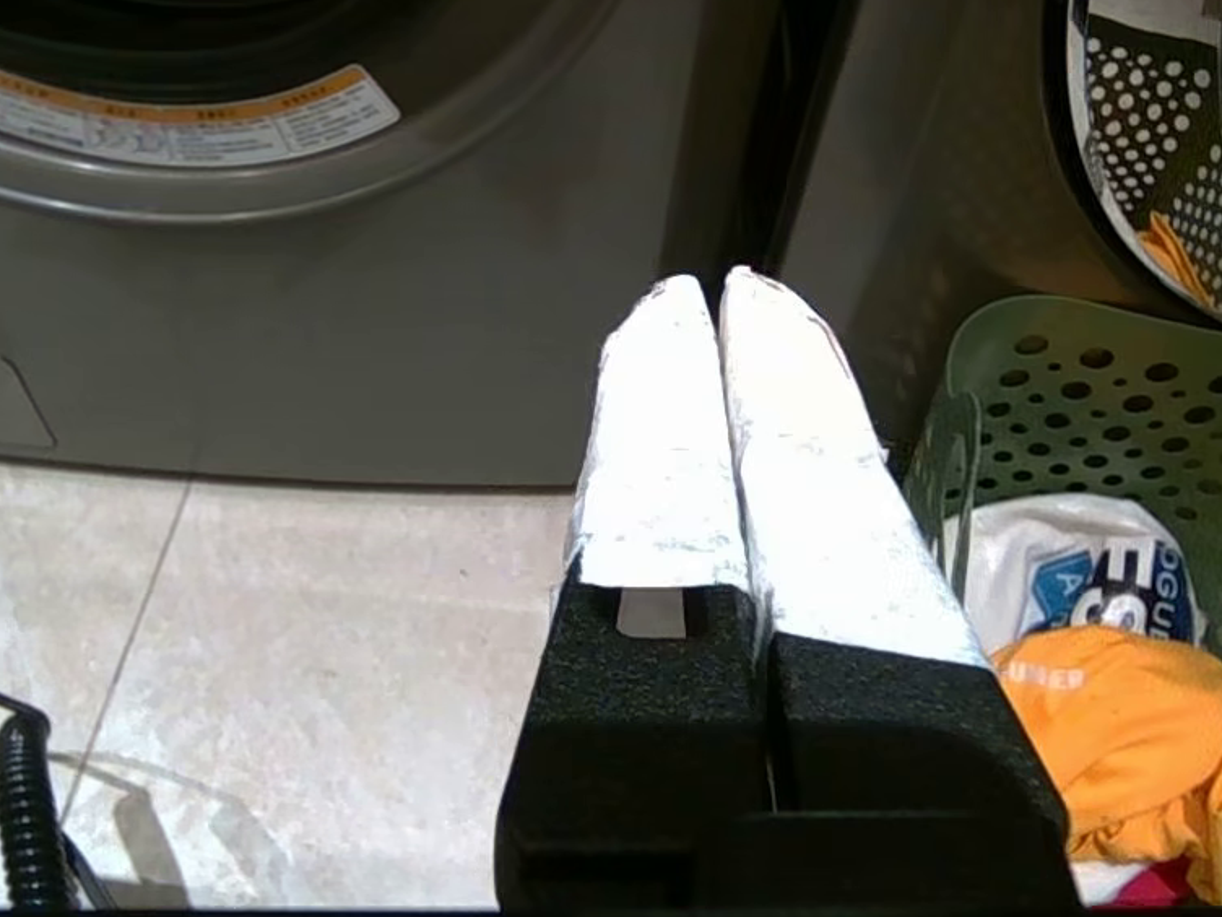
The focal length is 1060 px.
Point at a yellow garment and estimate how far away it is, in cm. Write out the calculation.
Location: (1148, 722)
Endpoints: (1106, 858), (1153, 639)
Apparent size = √((1153 − 1106)² + (858 − 639)²) = 224 px
Real size ≈ 13.0 cm
Distance = focal length × real size ÷ apparent size = 1060 × 13.0 ÷ 224 = 61.5 cm
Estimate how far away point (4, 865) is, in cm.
40.7
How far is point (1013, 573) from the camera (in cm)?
71.1
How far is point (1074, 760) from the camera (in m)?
0.602
